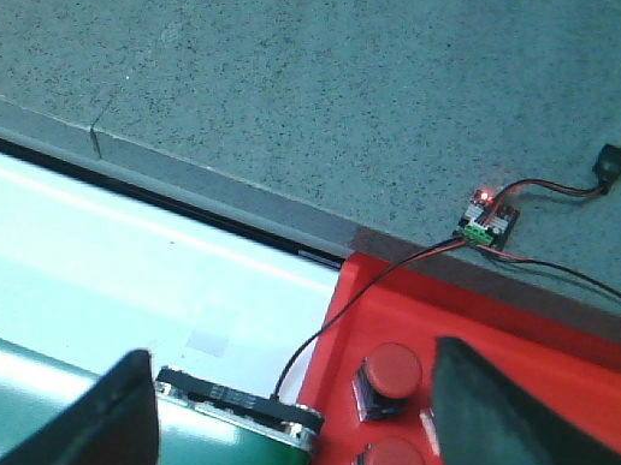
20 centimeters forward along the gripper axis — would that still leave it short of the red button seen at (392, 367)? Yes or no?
Yes
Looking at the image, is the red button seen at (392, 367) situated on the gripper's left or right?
Right
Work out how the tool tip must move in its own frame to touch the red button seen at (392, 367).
6.4 centimeters right, 15.3 centimeters down, 23.8 centimeters forward
